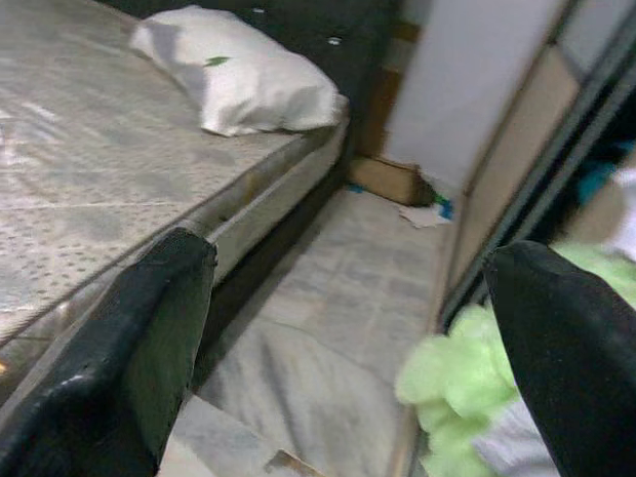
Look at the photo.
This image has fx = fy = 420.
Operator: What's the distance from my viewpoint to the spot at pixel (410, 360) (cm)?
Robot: 74.2 centimetres
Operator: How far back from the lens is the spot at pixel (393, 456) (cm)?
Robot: 89.5 centimetres
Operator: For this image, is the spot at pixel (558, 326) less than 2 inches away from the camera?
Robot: no
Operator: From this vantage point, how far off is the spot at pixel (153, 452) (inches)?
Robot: 2.9 inches
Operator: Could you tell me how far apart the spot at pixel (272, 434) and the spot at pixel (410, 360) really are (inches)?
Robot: 13.8 inches
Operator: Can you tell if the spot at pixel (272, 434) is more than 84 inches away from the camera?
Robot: no
